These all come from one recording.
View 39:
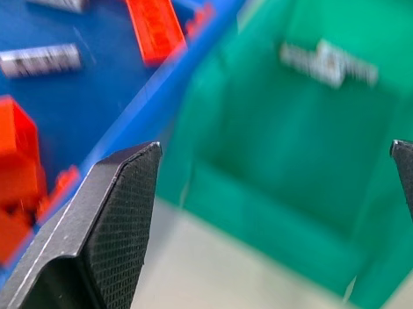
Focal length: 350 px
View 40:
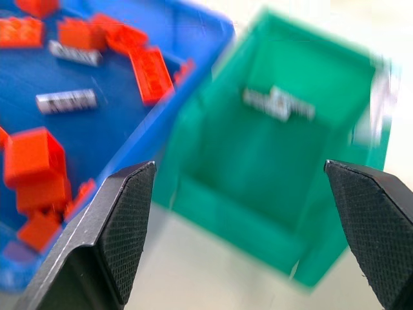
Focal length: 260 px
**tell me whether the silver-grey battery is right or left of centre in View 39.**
left

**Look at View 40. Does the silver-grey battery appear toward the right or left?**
left

